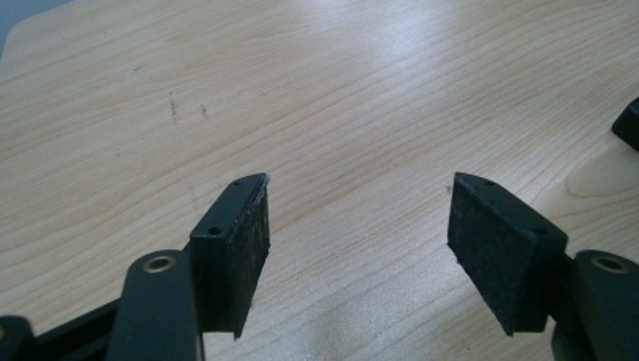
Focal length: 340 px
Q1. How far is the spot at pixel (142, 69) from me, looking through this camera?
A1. 0.288m

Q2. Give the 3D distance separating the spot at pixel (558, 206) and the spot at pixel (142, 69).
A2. 0.310m

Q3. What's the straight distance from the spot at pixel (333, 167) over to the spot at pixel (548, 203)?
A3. 0.106m

